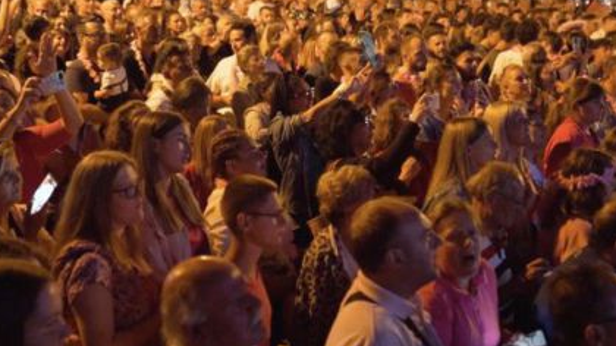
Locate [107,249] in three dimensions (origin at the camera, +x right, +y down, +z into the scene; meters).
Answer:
(-0.69, 0.26, 3.69)

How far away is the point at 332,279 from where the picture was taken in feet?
13.9

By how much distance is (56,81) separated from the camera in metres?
5.94

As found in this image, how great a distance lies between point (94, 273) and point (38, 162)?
8.03ft

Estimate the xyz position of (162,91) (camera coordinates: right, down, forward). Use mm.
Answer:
(-987, -550, 7298)

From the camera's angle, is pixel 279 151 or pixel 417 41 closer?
pixel 279 151

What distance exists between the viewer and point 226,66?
8987 millimetres

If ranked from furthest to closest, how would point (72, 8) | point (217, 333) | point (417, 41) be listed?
point (72, 8)
point (417, 41)
point (217, 333)

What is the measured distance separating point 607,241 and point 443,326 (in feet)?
2.43

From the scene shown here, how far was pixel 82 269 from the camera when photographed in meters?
3.47

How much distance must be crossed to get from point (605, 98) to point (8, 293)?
5.53 m

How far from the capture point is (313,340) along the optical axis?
4248 mm

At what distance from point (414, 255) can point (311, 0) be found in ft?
50.3

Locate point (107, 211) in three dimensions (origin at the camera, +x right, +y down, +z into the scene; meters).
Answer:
(-0.70, 0.14, 3.76)

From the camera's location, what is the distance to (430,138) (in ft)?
22.5

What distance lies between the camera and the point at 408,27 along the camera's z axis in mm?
12037

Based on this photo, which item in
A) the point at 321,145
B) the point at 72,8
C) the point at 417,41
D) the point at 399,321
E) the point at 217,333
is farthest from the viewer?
the point at 72,8

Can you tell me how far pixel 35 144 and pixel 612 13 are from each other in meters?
12.7

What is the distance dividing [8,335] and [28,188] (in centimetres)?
322

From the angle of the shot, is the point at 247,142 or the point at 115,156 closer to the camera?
the point at 115,156

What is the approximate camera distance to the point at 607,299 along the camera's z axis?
3.06 metres

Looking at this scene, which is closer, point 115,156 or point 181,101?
point 115,156

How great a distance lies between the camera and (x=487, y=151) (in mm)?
5400
